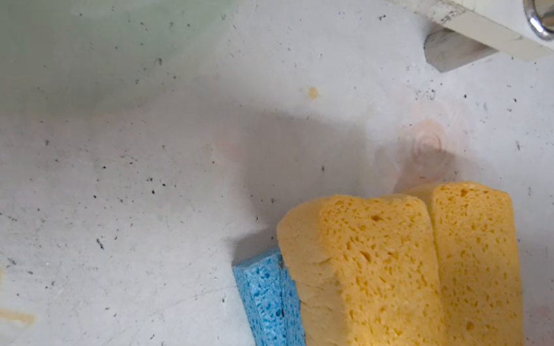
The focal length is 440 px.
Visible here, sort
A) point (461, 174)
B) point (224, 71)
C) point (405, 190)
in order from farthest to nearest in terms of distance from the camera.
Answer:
point (461, 174) → point (405, 190) → point (224, 71)

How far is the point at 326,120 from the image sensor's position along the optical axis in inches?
9.64

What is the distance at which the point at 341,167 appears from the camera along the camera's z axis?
0.809 feet

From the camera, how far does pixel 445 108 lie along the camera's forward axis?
0.292 metres

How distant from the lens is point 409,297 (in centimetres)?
18.0

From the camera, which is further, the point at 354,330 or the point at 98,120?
the point at 98,120

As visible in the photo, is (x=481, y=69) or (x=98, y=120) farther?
(x=481, y=69)

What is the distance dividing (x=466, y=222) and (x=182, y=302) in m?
0.152

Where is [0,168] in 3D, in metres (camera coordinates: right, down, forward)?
(-0.109, -0.002, 0.166)

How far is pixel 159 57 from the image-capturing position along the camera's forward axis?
20.2 cm

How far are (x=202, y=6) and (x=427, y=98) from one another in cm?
15.1

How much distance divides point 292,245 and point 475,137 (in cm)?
18.5

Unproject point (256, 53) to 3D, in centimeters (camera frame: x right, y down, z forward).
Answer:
(-1.2, -5.7, 22.8)

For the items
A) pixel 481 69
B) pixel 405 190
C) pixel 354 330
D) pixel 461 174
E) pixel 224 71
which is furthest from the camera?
pixel 481 69

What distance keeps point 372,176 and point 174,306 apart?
13.0cm

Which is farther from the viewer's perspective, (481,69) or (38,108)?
(481,69)

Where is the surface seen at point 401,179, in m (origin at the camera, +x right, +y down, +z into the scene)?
(0.073, 0.004, 0.268)

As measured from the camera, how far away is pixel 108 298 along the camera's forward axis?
7.11 inches

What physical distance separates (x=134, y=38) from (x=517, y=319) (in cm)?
24.2

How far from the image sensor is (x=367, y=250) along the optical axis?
172mm

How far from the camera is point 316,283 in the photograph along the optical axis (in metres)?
0.171

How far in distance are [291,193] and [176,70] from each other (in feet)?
0.264

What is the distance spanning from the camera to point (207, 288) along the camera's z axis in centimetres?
20.2
